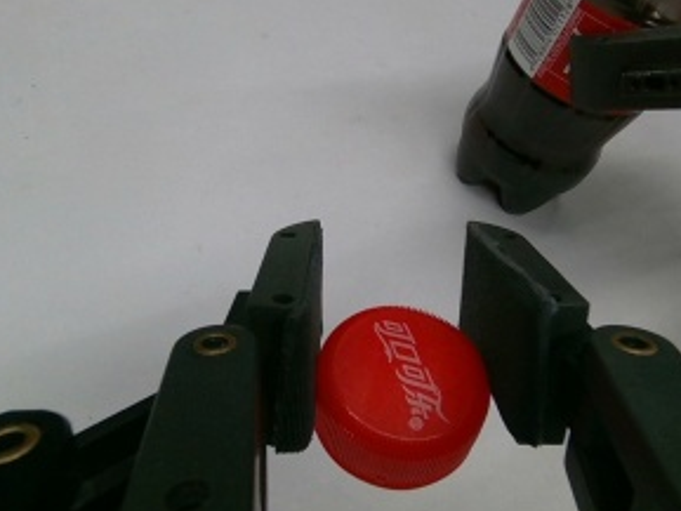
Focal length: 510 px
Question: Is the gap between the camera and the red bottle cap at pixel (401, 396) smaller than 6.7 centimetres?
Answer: no

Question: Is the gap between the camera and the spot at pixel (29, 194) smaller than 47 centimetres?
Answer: yes

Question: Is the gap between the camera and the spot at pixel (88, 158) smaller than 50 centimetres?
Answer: yes

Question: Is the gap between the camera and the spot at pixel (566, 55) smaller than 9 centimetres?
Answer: no

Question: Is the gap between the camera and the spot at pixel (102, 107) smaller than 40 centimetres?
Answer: yes

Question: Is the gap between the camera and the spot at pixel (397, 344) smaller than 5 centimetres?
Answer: no

